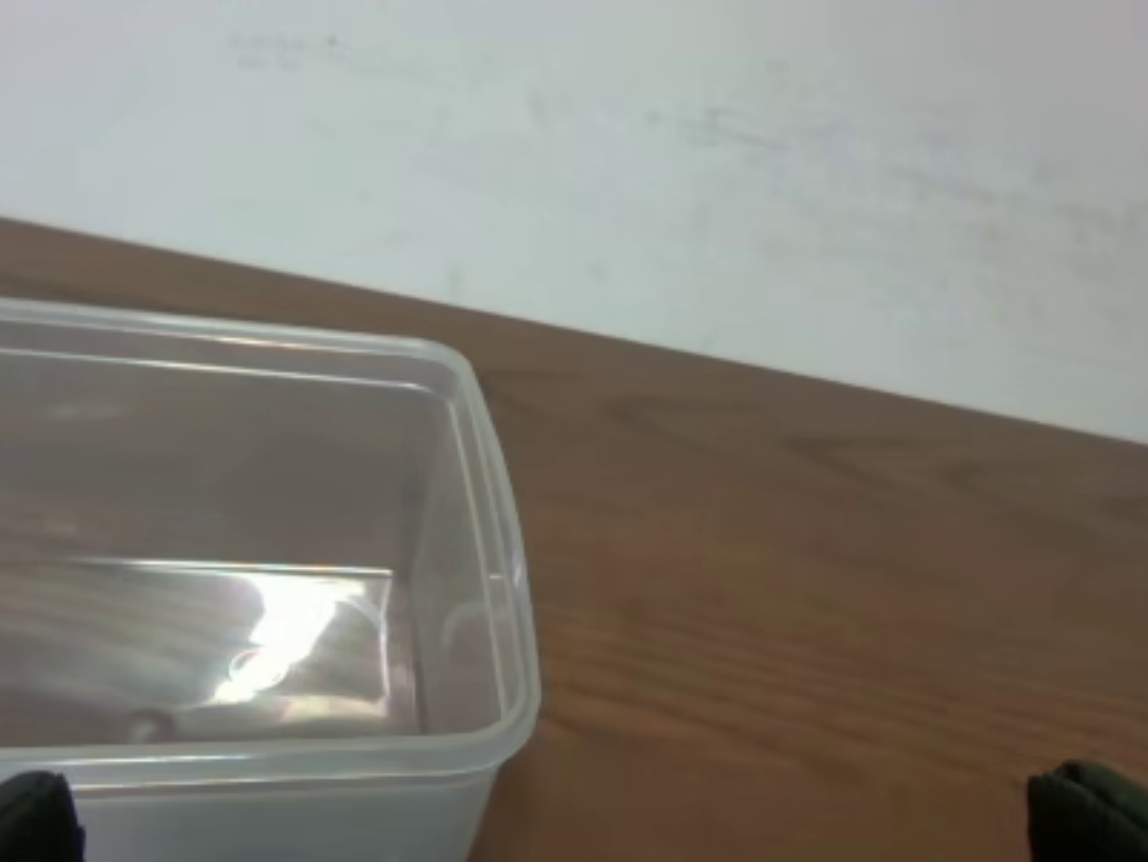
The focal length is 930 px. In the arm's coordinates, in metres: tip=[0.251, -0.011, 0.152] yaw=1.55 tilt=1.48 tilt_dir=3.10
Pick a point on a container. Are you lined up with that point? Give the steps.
Container: at (95, 545)
Going straight down, the gripper lands: below the picture
Error right in the picture ≈ -0.153 m
Error up in the picture ≈ 0.216 m
Picture right, in the arm's axes = (cos(yaw), sin(yaw)) = (cos(1.55), sin(1.55)) = (0.021, 1.000)
Picture up, in the arm's axes = (-sin(yaw), cos(yaw)) = (-1.000, 0.021)
Move = error right * picture right + error up * picture up = -0.153 * (0.021, 1.000) + 0.216 * (-1.000, 0.021) = (-0.219, -0.148) m
Goal = tip + move = (0.251, -0.011) + (-0.219, -0.148) = (0.032, -0.159) m
Length of the move = sqrt((-0.219)^2 + (-0.148)^2) = 0.264 m
Lined up (within 0.02 m)? 0.264 >= 0.02, so no
